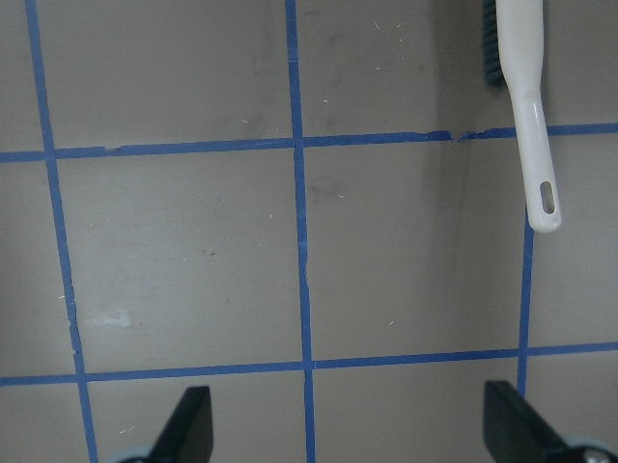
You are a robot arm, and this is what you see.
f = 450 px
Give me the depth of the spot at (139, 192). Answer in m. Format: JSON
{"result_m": 0.449}
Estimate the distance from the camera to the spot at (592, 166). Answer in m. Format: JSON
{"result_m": 0.458}
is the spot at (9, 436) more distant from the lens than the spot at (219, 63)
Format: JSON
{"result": true}
